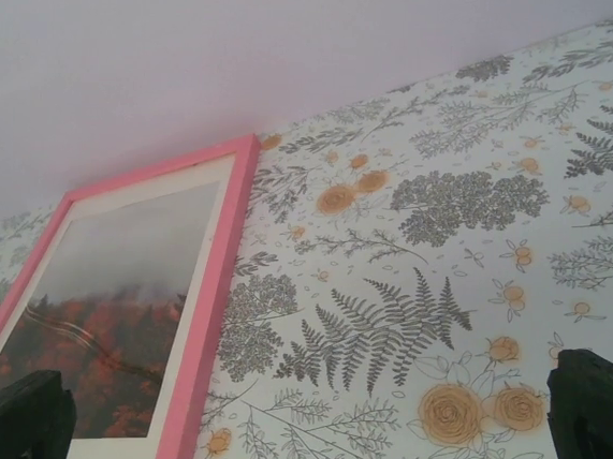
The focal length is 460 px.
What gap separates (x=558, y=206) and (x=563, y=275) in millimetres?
65

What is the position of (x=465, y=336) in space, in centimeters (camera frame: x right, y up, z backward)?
(11.2, -7.6, -33.3)

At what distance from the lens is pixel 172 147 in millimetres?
640

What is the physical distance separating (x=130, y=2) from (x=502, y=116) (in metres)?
0.403

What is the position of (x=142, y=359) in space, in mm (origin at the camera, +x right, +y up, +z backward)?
(-154, -122, -422)

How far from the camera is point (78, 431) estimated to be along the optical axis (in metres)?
0.083

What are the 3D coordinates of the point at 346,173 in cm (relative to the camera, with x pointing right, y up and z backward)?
(4.2, 6.0, -49.6)

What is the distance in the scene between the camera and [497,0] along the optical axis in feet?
1.571

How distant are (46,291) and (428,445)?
0.486m

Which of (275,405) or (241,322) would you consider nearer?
(275,405)

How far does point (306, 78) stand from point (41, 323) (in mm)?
426

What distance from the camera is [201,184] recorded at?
0.575m

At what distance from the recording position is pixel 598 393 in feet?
0.242

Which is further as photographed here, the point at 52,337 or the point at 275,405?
the point at 52,337

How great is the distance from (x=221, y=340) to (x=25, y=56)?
421mm

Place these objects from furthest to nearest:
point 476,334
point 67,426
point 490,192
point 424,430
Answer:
point 490,192
point 476,334
point 424,430
point 67,426

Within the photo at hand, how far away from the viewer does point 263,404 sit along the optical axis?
358 millimetres

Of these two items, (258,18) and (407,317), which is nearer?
(407,317)

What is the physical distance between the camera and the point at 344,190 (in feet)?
1.571

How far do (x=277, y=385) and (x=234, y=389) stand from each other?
39mm

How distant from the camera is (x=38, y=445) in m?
0.069

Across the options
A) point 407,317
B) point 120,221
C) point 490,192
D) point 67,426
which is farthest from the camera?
point 120,221

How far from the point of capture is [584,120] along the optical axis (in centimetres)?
41.6
